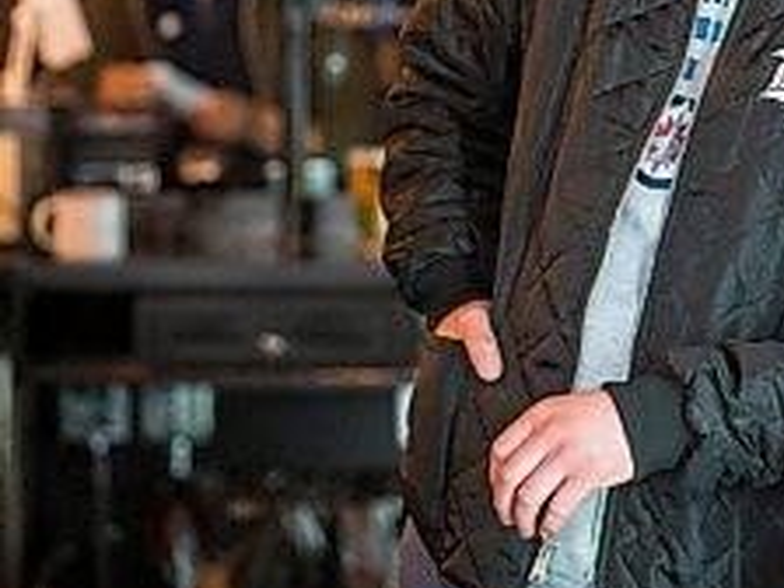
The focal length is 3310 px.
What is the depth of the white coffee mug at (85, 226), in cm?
612.1
